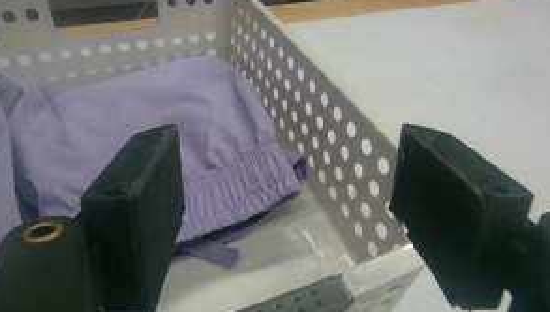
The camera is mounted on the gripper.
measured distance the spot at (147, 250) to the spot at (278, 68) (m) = 0.23
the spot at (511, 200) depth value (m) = 0.08
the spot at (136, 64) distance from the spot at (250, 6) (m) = 0.11
